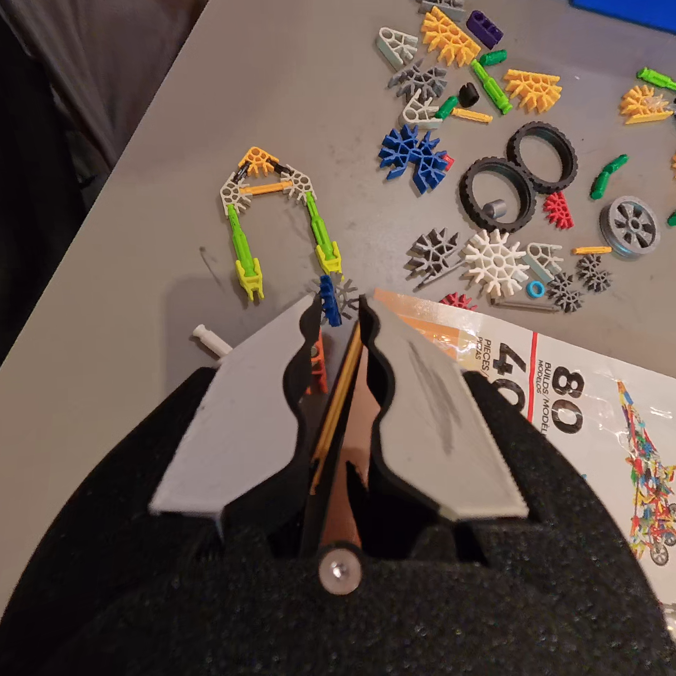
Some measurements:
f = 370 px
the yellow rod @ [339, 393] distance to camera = 16.3 centimeters
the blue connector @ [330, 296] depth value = 14.6 centimeters
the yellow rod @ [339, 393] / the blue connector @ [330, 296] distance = 4.5 centimeters
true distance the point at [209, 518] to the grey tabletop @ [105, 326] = 12.2 centimeters
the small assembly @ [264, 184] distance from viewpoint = 18.0 centimeters
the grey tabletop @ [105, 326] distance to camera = 15.3 centimeters
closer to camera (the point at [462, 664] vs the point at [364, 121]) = The point at [462, 664]
